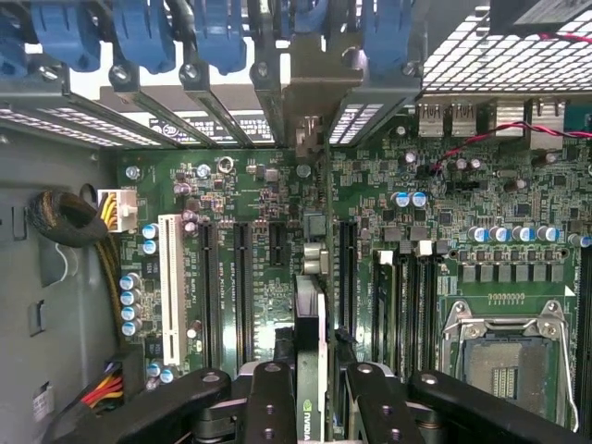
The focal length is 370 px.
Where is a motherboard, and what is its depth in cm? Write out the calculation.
Location: (445, 268)
Opposite edges: (121, 250), (580, 283)
Apparent size = sqrt((580 - 121)^2 + (283 - 250)^2) = 460 px
Physical size: about 27.5 cm
Depth = focal length * physical size / apparent size = 370 * 27.5 / 460 = 22.1 cm
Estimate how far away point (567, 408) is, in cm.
21.9
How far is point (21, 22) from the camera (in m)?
0.096
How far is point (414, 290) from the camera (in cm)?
21.6
